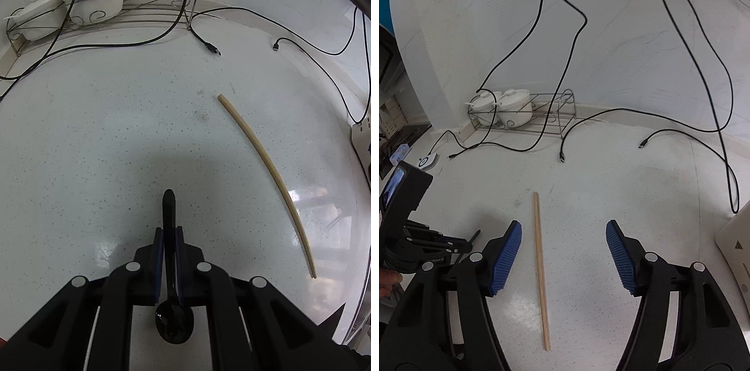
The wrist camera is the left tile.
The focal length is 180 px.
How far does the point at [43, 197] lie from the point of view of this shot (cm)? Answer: About 12.1 centimeters.
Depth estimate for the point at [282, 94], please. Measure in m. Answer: About 0.196 meters from the camera.
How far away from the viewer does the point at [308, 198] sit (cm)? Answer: Somewhere near 17.4 centimeters.
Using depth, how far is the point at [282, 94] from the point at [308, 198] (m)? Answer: Close to 0.146 meters.
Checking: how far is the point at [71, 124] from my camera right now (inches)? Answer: Roughly 5.4 inches.
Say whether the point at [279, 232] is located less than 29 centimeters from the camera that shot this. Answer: Yep.
